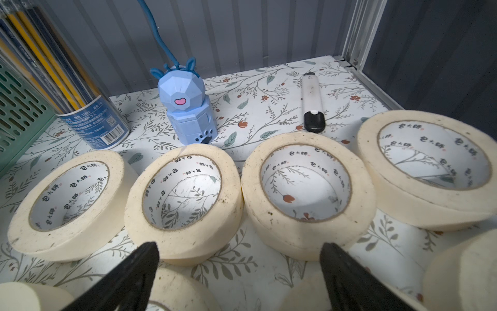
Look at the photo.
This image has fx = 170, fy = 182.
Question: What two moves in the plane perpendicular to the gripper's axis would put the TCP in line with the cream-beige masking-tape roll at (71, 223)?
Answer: 16.6 centimeters to the left / 4.6 centimeters down

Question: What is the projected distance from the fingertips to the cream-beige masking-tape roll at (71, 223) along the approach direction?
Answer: About 6.0 centimeters

